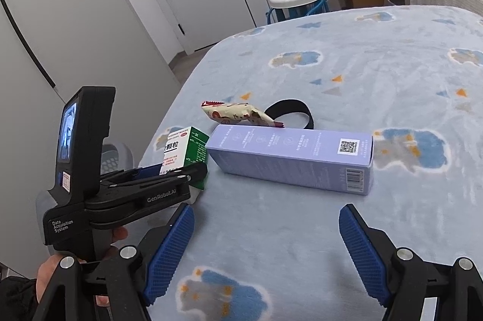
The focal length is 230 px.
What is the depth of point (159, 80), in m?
0.937
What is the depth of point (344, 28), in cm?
39.3
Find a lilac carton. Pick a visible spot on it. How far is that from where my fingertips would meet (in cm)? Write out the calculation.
Where the fingertips would meet: at (269, 210), depth: about 12.9 cm
Lilac carton: at (326, 159), depth: about 16.7 cm
Ahead = object depth - fingertip depth = 16.7 - 12.9 = 3.8 cm
Right of the fingertips: about 4.2 cm
Down from the fingertips: about -2.6 cm
Distance = sqrt(ahead^2 + right^2 + down^2) = sqrt(3.8^2 + 4.2^2 + (-2.6)^2) = 6.2 cm
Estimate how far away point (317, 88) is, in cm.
29.5
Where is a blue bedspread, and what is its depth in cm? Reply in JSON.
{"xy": [267, 299], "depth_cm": 15.1}
